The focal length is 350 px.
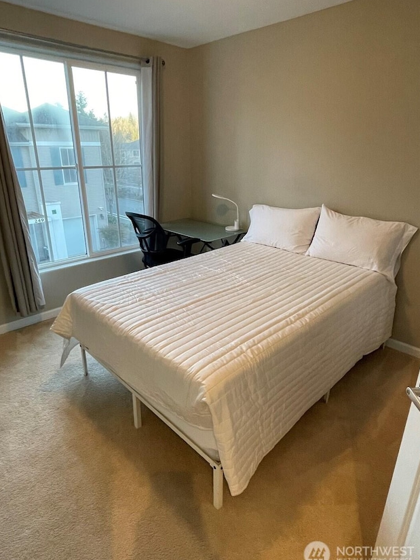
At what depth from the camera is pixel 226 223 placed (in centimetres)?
366

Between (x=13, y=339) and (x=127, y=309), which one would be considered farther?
(x=13, y=339)

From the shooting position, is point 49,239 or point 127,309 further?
point 49,239

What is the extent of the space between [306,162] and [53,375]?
2.53 m

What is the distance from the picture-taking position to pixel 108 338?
5.86 ft

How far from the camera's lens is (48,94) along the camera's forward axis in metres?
2.85

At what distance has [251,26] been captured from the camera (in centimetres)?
290

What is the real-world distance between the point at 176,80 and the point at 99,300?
8.69ft

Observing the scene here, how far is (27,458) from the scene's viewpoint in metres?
1.73

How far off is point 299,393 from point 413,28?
2316mm

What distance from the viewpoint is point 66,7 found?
255cm

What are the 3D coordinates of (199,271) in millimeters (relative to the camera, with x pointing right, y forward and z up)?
(-76, 2413, 56)

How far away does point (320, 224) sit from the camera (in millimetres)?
2734

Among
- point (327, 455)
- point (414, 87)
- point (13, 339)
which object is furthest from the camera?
point (13, 339)

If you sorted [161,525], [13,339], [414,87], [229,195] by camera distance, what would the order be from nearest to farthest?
1. [161,525]
2. [414,87]
3. [13,339]
4. [229,195]

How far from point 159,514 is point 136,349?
70 cm

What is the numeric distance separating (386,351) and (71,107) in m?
3.26

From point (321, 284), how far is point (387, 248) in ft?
2.01

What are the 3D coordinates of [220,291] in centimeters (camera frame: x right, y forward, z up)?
(6, 208, -7)

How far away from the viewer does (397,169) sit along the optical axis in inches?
94.9

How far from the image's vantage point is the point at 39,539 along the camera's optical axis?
54.1 inches

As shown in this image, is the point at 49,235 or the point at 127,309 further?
the point at 49,235

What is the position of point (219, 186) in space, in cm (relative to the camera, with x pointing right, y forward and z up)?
(10, 363, 97)
